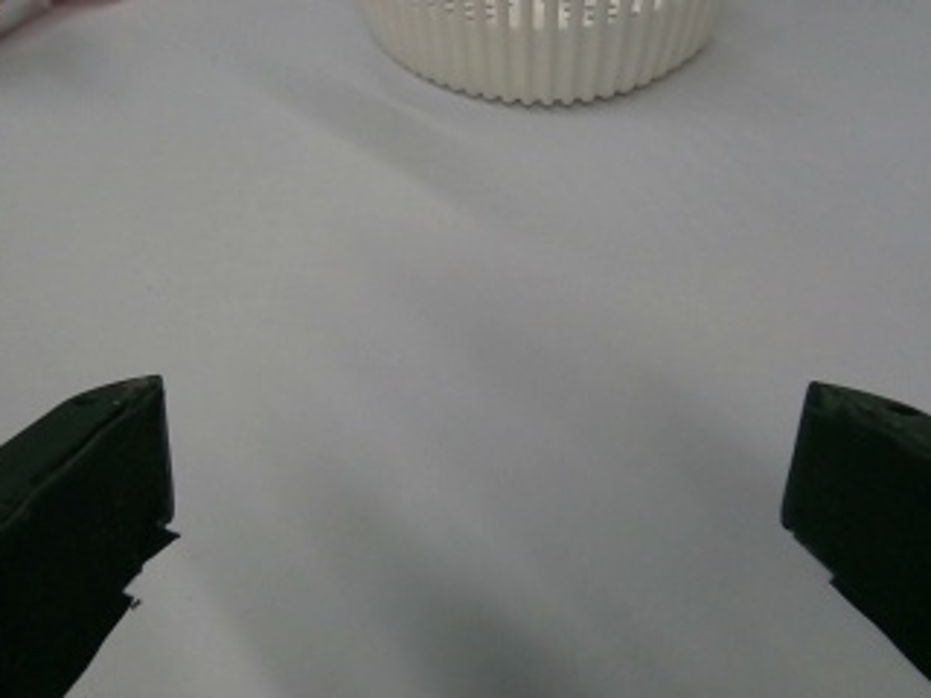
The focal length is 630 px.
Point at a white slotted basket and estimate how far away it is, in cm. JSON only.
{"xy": [530, 50], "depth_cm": 21.2}
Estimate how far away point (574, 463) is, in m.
0.151
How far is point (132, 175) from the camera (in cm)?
24.2
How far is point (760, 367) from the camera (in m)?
0.159
